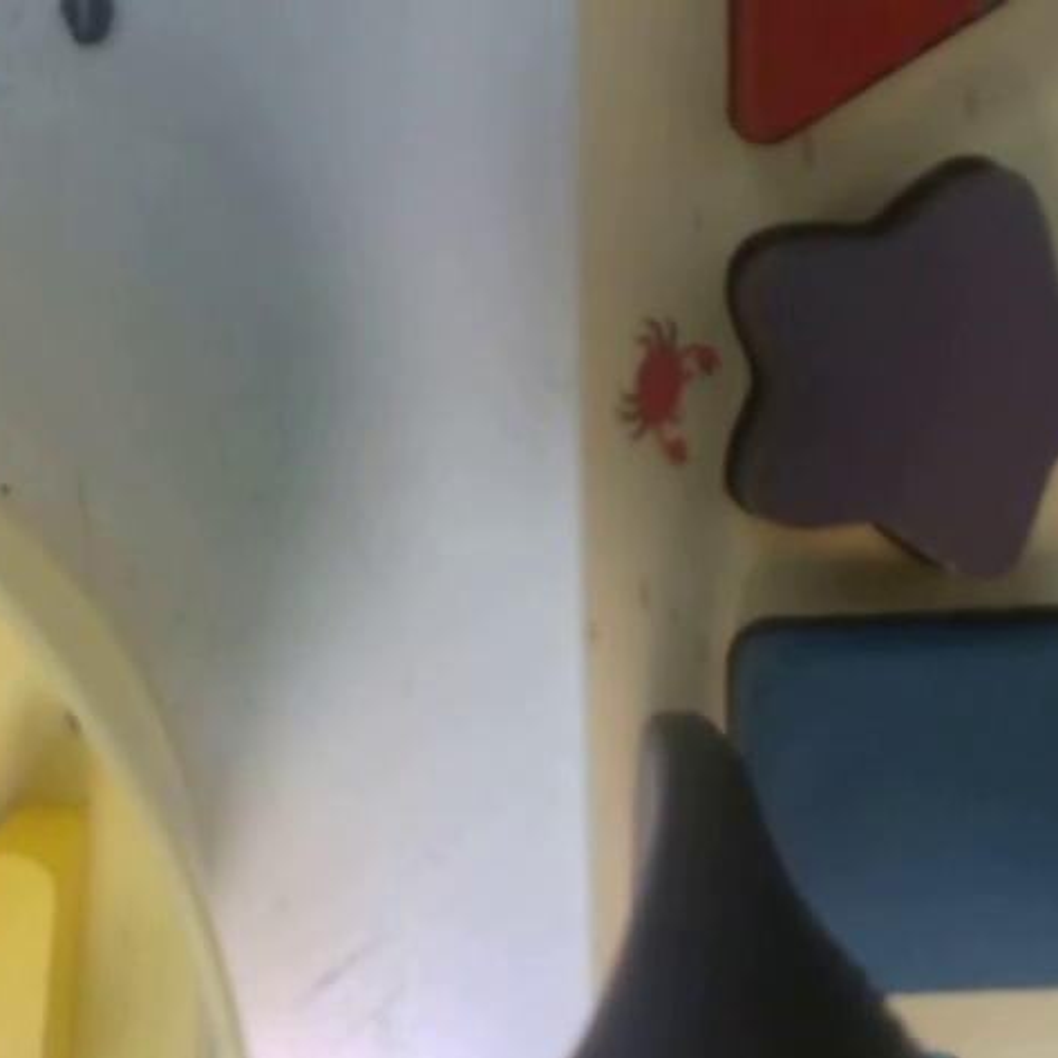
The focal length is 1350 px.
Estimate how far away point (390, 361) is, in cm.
12.7
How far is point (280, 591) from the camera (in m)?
0.13
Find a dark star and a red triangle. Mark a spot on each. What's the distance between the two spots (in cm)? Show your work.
Dark star: at (918, 370), depth ≈ 11.9 cm
Red triangle: at (828, 54), depth ≈ 11.7 cm
Difference in the image plane ≈ 2.8 cm
Depth difference = 11.9 − 11.7 = 0.2 cm
Total distance = √(difference in the image plane² + depth difference²) = √(2.8² + 0.2²) = 2.8 cm
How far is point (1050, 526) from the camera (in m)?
0.13
